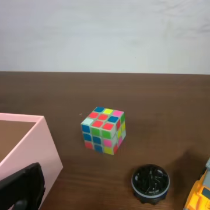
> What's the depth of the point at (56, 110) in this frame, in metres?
That's 0.474 metres.
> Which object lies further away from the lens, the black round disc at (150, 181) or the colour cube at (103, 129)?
It would be the colour cube.
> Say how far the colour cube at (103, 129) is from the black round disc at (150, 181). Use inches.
4.2 inches or so.
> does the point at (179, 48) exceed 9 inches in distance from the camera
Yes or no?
yes
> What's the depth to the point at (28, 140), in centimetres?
It's roughly 24.2 centimetres from the lens.
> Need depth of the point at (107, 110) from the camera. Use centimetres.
About 34.7 centimetres.
